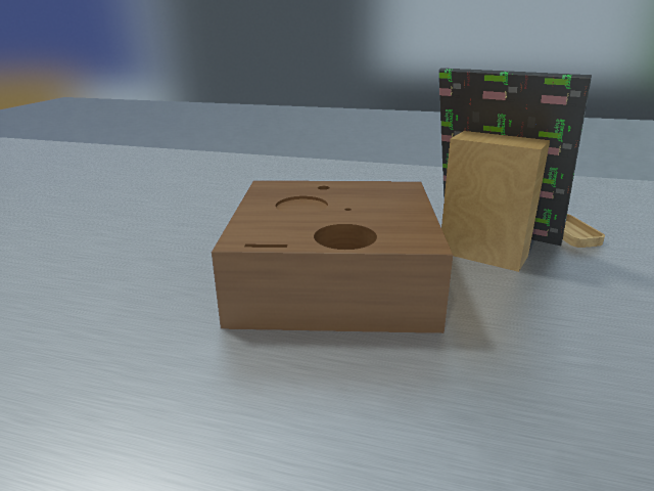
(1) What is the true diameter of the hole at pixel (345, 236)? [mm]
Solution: roughly 50 mm
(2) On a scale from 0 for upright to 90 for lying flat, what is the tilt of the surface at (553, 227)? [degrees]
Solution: roughly 20 degrees
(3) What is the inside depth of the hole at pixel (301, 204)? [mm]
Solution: roughly 3 mm
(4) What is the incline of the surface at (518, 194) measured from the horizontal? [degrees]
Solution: roughly 90 degrees
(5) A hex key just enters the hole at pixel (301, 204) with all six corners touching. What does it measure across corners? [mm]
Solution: roughly 48 mm
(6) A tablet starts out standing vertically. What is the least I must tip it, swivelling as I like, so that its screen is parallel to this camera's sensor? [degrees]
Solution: roughly 25 degrees
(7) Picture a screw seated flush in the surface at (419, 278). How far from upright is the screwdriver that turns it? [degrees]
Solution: roughly 90 degrees
